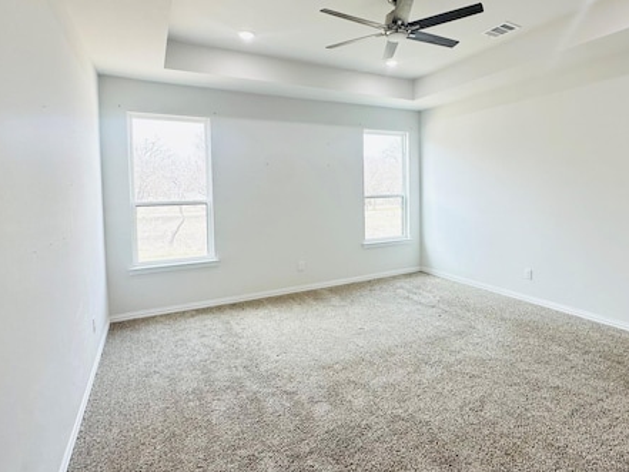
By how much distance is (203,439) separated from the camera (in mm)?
2413

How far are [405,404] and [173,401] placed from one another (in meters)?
1.51

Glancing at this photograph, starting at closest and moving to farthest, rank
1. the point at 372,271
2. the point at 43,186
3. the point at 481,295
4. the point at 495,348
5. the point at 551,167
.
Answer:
the point at 43,186, the point at 495,348, the point at 551,167, the point at 481,295, the point at 372,271

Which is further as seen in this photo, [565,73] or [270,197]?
[270,197]

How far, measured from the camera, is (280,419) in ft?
8.35

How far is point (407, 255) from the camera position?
608 centimetres

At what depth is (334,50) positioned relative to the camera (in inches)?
158

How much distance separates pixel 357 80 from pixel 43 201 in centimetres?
374

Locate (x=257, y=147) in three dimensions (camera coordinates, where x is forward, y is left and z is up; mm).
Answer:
(4887, 659, 1077)

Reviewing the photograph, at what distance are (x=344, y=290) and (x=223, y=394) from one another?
104 inches

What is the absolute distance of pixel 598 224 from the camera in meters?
3.66

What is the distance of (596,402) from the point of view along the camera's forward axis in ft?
8.02

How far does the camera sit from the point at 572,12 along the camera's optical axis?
3.00 meters

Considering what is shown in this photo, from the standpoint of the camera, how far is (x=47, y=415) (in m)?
1.98

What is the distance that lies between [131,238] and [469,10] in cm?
381

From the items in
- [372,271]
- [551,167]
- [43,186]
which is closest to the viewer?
[43,186]

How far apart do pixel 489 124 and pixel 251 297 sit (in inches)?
142

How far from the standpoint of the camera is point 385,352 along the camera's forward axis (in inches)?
133

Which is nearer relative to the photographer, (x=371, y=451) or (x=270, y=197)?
(x=371, y=451)

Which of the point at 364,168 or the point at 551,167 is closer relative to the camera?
the point at 551,167

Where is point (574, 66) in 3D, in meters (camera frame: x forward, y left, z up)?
(3.65, -2.59, 1.69)

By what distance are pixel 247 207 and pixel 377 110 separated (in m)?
2.31

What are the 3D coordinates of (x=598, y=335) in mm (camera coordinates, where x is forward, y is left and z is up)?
(3437, -2552, -892)
